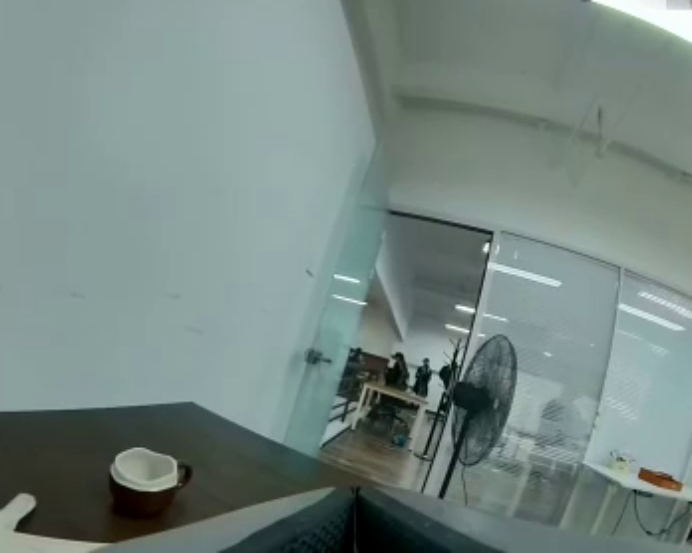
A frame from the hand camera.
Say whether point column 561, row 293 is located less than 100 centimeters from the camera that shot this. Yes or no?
No

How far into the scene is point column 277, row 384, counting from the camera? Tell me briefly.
About 151 centimeters.

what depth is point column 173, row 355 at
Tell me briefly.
Close to 83 centimeters.

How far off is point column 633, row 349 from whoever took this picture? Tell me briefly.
I'd say 199 centimeters.

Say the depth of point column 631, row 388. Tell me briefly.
Somewhere near 189 centimeters.

